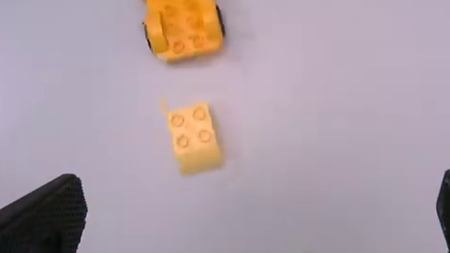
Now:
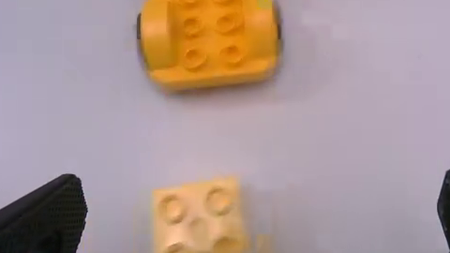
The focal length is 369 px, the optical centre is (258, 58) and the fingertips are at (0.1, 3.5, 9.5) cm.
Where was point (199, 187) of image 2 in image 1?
[189, 109]
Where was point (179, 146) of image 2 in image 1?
[177, 90]
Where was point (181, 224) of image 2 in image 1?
[182, 126]
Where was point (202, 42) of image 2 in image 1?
[180, 35]
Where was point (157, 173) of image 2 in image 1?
[168, 105]
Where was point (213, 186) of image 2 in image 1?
[196, 107]
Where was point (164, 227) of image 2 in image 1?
[174, 128]
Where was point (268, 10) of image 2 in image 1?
[214, 11]
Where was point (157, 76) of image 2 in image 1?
[159, 56]
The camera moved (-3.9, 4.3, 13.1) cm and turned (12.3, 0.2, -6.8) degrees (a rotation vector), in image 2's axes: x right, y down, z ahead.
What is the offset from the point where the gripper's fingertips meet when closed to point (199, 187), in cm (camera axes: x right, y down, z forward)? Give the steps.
In image 1: (189, 109)
Lens distortion: small
Without the rotation = (189, 109) rotated by (-12.3, -0.2, 6.8) degrees = (173, 184)
Shift in x = 173 − 199 = -26 px
Pixels from centre = 173 − 258 = -85 px
Depth = (focal length × move right − pixels from centre × move ahead) / shift = (369 × (-3.9) − (-85) × 13.1) / (-26) = (-1439.1 − (-1113.5)) / (-26) = -325.6 / (-26) = 12.5 cm
Right of the camera = (x − centre x) × depth / focal length = (199 − 258) × 12.5 / 369 = -2.0 cm
Down from the camera = (y − centre y) × depth / focal length = (187 − 58) × 12.5 / 369 = 4.4 cm
From the fingertips = (right, down, depth) − fingertips = (-2.0, 4.4, 12.5) − (0.1, 3.5, 9.5) = (-2.1, 0.9, 3.0) cm
Is that point where the fingertips would close? no
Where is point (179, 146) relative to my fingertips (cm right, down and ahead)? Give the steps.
In image 1: (177, 90)
Lens distortion: small, but the parallax is too slight for a reliable depth
Depth by eye ≈ 15.8 cm
Right of the camera = (x − centre x) × depth / focal length = (179 − 258) × 15.8 / 369 = -3.4 cm
Down from the camera = (y − centre y) × depth / focal length = (146 − 58) × 15.8 / 369 = 3.8 cm
From the fingertips = (right, down, depth) − fingertips = (-3.4, 3.8, 15.8) − (0.1, 3.5, 9.5) = (-3.5, 0.3, 6.3) cm
Is that point where the fingertips would close? no
